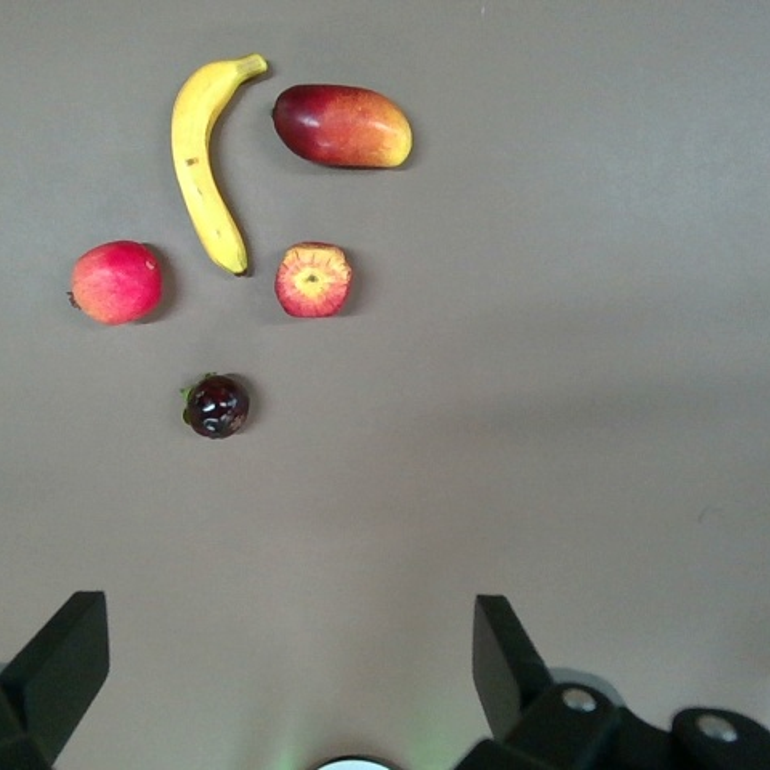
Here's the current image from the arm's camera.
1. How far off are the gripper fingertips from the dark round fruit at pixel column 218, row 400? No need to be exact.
430 mm
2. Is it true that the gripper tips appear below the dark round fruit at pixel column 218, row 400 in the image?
yes
